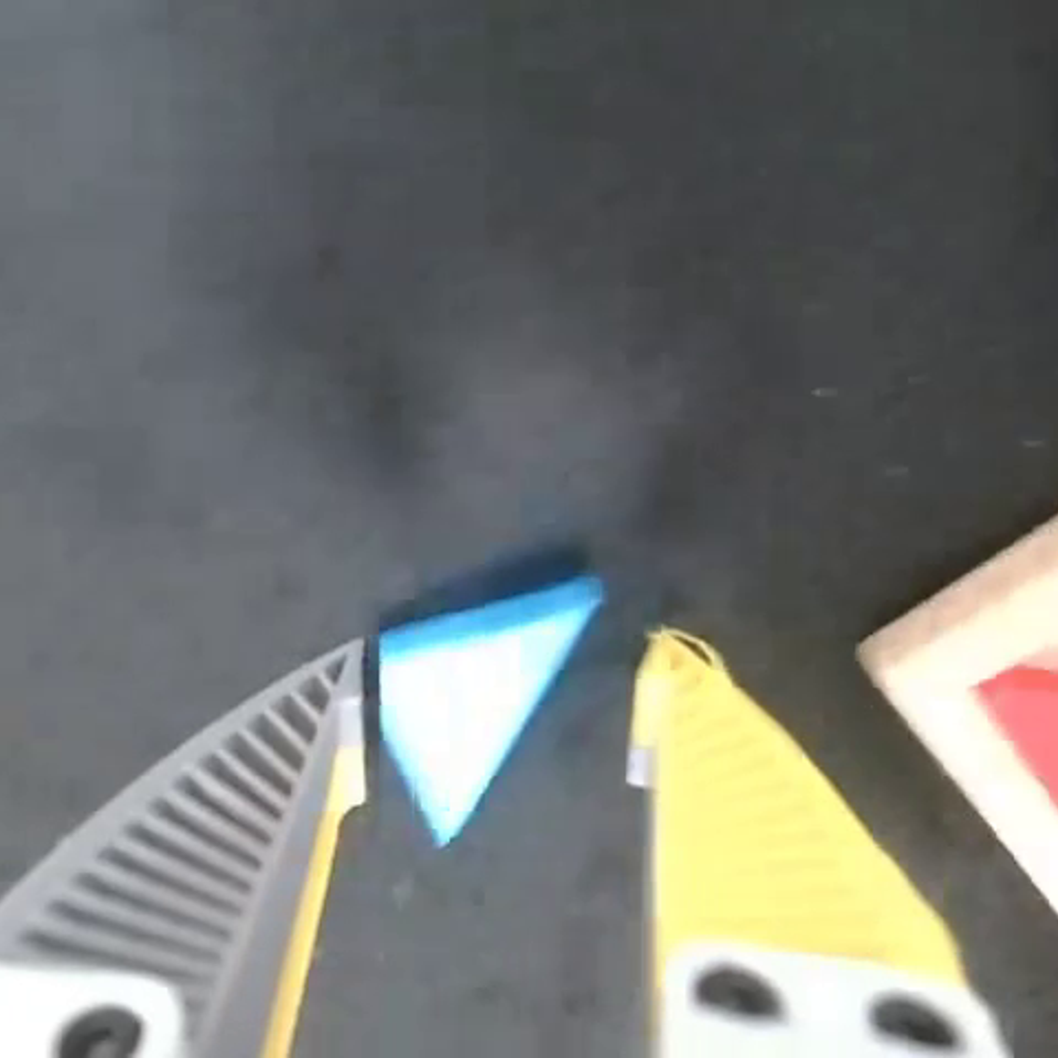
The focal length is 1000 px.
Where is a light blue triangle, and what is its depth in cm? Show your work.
Pixel: (463, 704)
Edge pixels: (387, 632), (528, 719)
Span in pixels = √((528 − 387)² + (719 − 632)²) = 166 px
Physical span ≈ 2.3 cm
Distance = focal length × physical span ÷ span in pixels = 1000 × 2.3 ÷ 166 = 13.9 cm
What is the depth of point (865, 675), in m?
0.147
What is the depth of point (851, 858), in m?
0.091
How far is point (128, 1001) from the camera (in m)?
0.071
